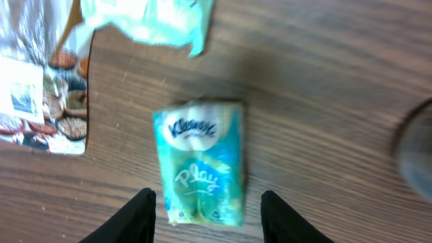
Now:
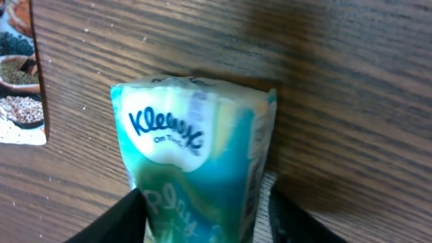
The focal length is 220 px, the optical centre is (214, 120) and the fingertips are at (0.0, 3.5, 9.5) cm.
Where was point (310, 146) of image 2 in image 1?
[264, 139]
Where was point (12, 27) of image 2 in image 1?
[77, 73]
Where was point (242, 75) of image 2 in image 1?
[224, 97]
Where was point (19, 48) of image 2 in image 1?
[79, 86]
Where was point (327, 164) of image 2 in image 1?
[275, 150]
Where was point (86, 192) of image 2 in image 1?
[112, 189]
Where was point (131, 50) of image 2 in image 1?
[155, 87]
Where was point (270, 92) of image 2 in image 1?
[240, 101]
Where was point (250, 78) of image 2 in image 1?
[228, 98]
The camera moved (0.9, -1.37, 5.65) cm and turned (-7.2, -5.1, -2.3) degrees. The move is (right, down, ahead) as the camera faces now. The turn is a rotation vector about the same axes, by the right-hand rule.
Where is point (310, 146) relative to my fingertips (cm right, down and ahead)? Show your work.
In image 1: (264, 139)
Lens distortion: small
Without the rotation = (264, 139) rotated by (7.2, 5.1, 2.3) degrees = (285, 114)
Disparity in y = 114 - 146 = -32 px
Pixels from centre = 114 - 120 = -6 px
Depth = (focal length * move down - pixels from centre * move ahead) / disparity = (220 * (-1.37) - (-6) * 5.65) / (-32) = (-301.4 - (-33.9)) / (-32) = -267.5 / (-32) = 8.4 cm
Right of the camera = (x - centre x) * depth / focal length = (310 - 214) * 8.4 / 220 = 3.7 cm
Down from the camera = (y - centre y) * depth / focal length = (146 - 120) * 8.4 / 220 = 1.0 cm
From the fingertips = (right, down, depth) - fingertips = (3.7, 1.0, 8.4) - (0.0, 3.5, 9.5) = (3.7, -2.5, -1.1) cm
Would the fingertips close on that exact spot? no
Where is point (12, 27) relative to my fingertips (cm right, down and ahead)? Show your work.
In image 1: (77, 73)
Lens distortion: small
Without the rotation = (77, 73) rotated by (7.2, 5.1, 2.3) degrees = (101, 41)
Disparity in x = 101 - 12 = 89 px
Pixels from centre = 101 - 214 = -113 px
Depth = (focal length * move right - pixels from centre * move ahead) / disparity = (220 * 0.9 - (-113) * 5.65) / 89 = (198 - (-638.45)) / 89 = 836.45 / 89 = 9.4 cm
Right of the camera = (x - centre x) * depth / focal length = (12 - 214) * 9.4 / 220 = -8.6 cm
Down from the camera = (y - centre y) * depth / focal length = (27 - 120) * 9.4 / 220 = -4.0 cm
From the fingertips = (right, down, depth) - fingertips = (-8.6, -4.0, 9.4) - (0.0, 3.5, 9.5) = (-8.6, -7.5, -0.1) cm
Would the fingertips close on that exact spot? no
